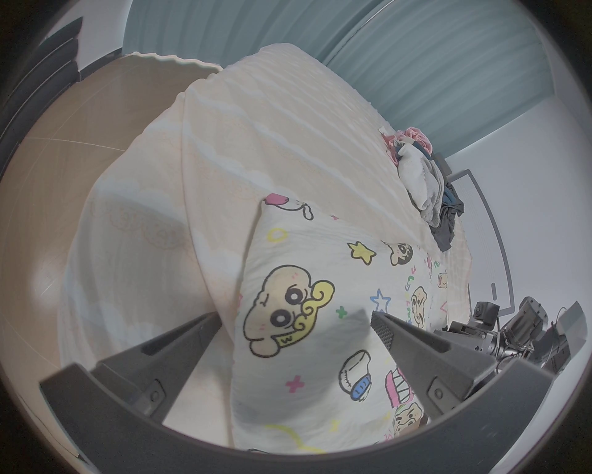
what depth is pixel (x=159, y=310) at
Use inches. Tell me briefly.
Approximately 2.6 in.
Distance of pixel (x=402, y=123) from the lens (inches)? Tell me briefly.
44.6 in from the camera.
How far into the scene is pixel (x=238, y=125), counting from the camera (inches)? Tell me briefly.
5.7 in or so.
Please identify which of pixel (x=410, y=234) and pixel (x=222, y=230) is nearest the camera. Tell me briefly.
Going with pixel (x=222, y=230).
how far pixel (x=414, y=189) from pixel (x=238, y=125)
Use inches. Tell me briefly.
Close to 18.4 in.
